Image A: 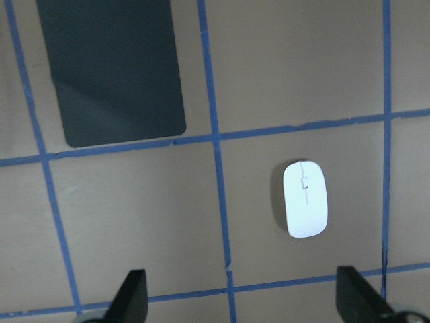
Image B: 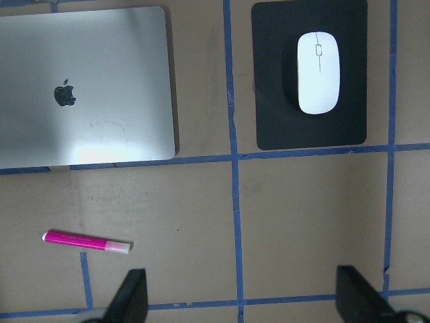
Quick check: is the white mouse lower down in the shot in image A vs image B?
Yes
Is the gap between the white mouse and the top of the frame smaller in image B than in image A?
Yes
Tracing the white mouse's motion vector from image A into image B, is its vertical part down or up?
Up
